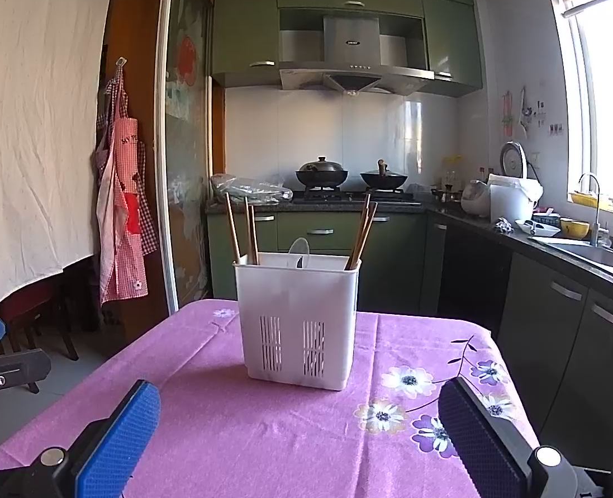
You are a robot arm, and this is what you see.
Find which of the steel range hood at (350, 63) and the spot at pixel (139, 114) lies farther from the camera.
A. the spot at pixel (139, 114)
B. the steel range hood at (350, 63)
B.
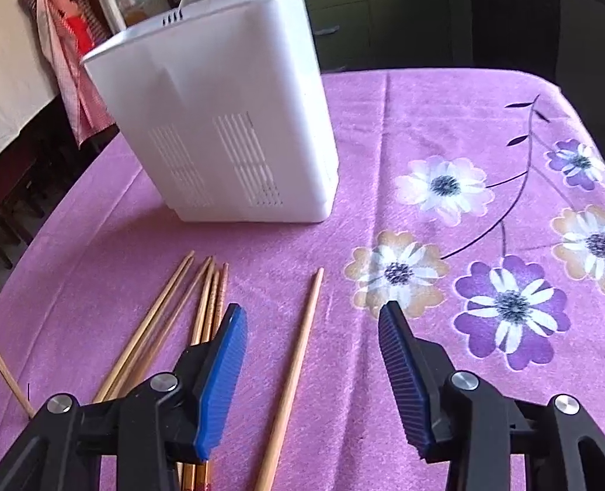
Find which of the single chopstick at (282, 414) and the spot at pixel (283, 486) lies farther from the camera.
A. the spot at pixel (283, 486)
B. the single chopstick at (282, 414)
B.
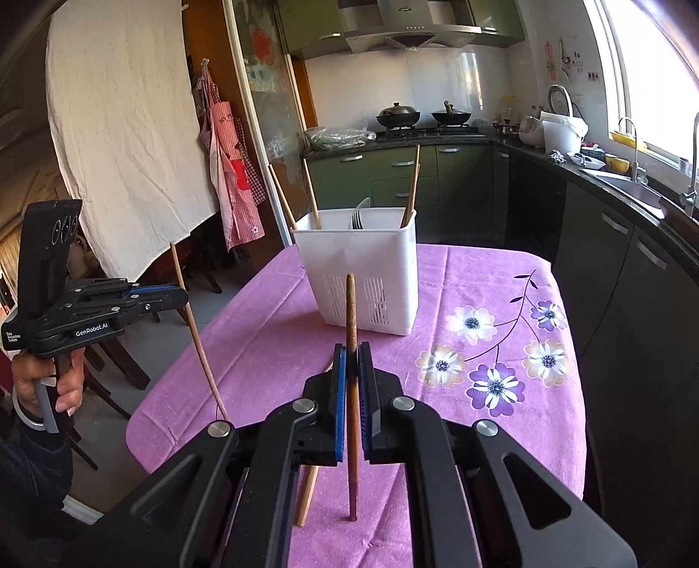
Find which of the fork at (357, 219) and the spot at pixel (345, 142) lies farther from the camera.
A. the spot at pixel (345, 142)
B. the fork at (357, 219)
A.
